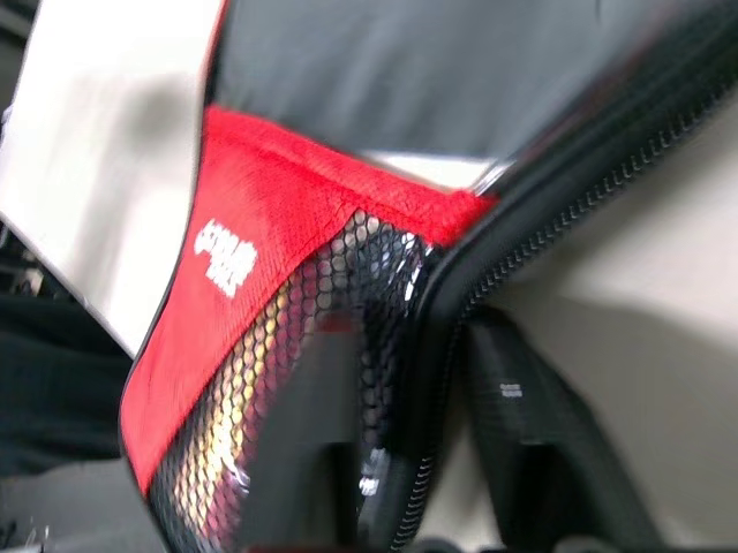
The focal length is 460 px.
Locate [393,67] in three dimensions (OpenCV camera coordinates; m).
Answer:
(0.008, -0.057, 0.122)

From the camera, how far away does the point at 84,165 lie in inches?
13.35

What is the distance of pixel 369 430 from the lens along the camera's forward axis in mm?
92

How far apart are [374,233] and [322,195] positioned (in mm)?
21

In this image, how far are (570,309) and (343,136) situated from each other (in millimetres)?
81

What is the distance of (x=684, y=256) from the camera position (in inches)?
3.23

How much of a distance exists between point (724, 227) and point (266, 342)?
9.8 centimetres

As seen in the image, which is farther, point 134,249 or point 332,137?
point 134,249

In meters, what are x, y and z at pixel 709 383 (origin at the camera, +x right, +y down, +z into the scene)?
(0.060, 0.018, 0.078)

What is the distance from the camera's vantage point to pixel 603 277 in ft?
0.29

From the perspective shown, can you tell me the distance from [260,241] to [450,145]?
55 millimetres

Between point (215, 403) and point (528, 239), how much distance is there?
9.4 cm

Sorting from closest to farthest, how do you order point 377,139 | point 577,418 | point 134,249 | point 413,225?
1. point 577,418
2. point 413,225
3. point 377,139
4. point 134,249

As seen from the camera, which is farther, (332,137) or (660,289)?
(332,137)

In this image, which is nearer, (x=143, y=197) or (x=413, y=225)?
(x=413, y=225)

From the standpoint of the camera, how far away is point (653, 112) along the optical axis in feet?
0.23

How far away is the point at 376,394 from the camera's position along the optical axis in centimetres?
9.1

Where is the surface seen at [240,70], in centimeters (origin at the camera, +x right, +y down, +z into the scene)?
(-4.9, -8.2, 18.0)

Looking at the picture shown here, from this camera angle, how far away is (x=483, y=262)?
0.08 metres

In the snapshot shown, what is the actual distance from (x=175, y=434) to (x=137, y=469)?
0.03 m

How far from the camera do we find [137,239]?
10.17 inches

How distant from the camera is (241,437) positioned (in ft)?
0.39

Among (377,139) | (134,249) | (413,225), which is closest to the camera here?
(413,225)
